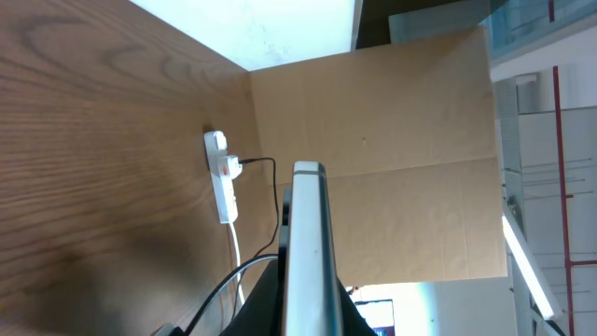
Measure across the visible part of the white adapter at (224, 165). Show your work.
Physical span ≈ 20.3 cm
Opposite edges: (218, 131), (235, 218)
Apparent span = sqrt((235 - 218)^2 + (218 - 131)^2) = 89 px
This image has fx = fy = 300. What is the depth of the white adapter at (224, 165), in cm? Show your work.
Depth = focal length * physical span / apparent span = 300 * 20.3 / 89 = 68.4 cm
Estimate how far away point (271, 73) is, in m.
1.040
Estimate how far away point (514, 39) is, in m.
2.795
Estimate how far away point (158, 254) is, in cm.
45.5
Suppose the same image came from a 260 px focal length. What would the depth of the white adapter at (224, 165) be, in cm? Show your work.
Depth = focal length * physical span / apparent span = 260 * 20.3 / 89 = 59.3 cm
